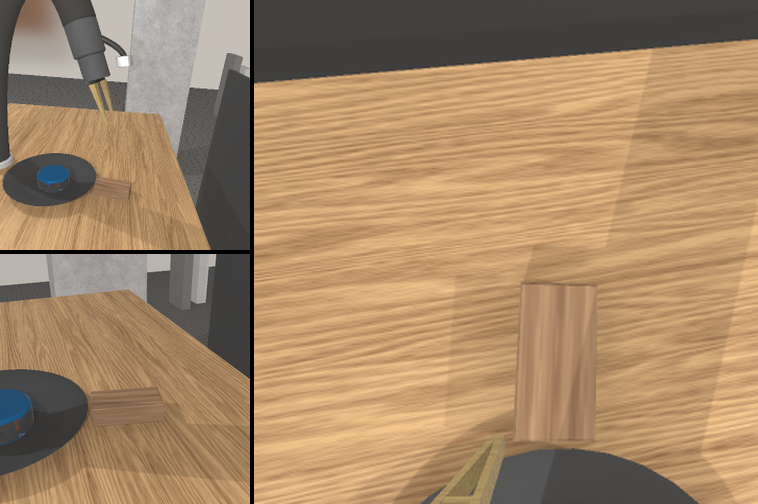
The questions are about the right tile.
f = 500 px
| farther object (point (x=592, y=126) | point (x=555, y=303)) | Point (x=592, y=126). |
| farther of point (x=563, y=435) and point (x=607, y=248) | Point (x=607, y=248). |
| the block at (x=555, y=362) camera range | 300 millimetres. |
| range to point (x=397, y=341) | 336 millimetres. |
| real distance the block at (x=555, y=362) to point (x=555, y=303) | 35 millimetres. |
| distance camera to point (x=480, y=370) | 329 millimetres. |
